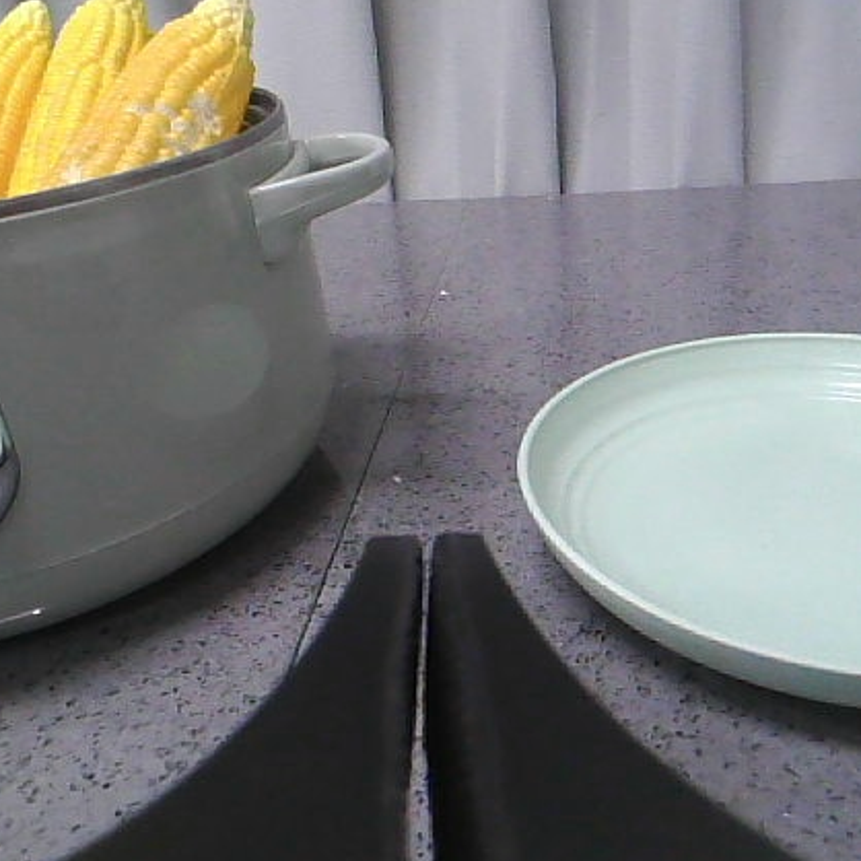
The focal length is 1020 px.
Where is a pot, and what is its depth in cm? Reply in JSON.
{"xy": [38, 396], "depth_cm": 26.4}
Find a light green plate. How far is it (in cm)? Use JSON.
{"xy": [843, 520], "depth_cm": 32.3}
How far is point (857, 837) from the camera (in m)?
0.22
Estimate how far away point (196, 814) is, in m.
0.07
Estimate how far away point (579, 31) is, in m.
0.71
